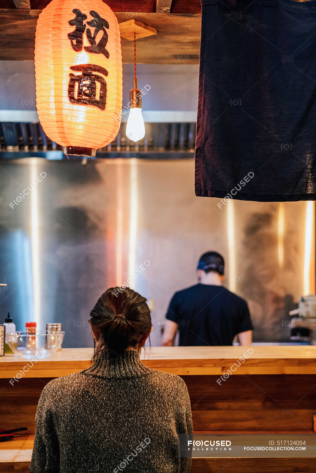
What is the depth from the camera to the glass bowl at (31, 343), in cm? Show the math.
Opposite edges: (6, 338), (63, 338)
True size across the line of sight ≈ 31.9 cm
Size in pixels = 63 - 6 = 57 px
Focal length ≈ 410 px
Depth = focal length × true size / size in pixels = 410 × 31.9 / 57 = 229.5 cm
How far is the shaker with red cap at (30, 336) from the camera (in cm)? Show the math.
Opposite edges: (30, 321), (30, 350)
True size across the line of sight ≈ 15.8 cm
Size in pixels = 350 - 321 = 29 px
Depth = focal length × true size / size in pixels = 410 × 15.8 / 29 = 223.4 cm
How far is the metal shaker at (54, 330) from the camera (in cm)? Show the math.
Opposite edges: (57, 323), (57, 350)
True size across the line of sight ≈ 16.1 cm
Size in pixels = 350 - 323 = 27 px
Depth = focal length × true size / size in pixels = 410 × 16.1 / 27 = 244.5 cm
